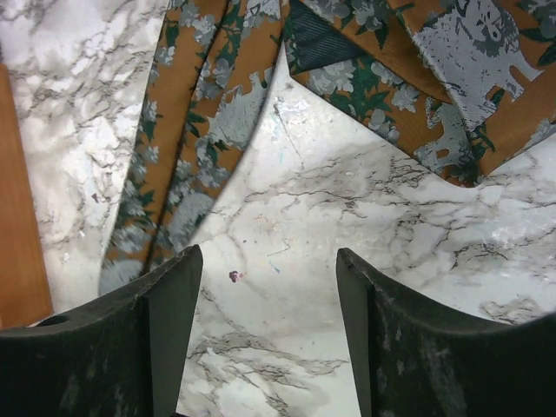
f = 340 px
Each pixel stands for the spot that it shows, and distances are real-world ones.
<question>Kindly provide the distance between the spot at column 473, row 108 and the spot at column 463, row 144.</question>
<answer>About 42 millimetres, straight-line.</answer>
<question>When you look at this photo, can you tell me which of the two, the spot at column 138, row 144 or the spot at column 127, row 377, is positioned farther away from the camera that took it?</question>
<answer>The farther one is the spot at column 138, row 144.</answer>
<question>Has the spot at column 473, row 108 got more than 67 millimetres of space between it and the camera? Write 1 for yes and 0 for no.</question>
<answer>1</answer>
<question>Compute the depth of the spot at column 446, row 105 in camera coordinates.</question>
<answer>160 millimetres, roughly.</answer>
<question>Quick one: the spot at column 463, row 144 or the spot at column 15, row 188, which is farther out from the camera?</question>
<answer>Probably the spot at column 15, row 188.</answer>
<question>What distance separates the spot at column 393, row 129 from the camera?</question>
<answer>It's roughly 174 millimetres from the lens.</answer>
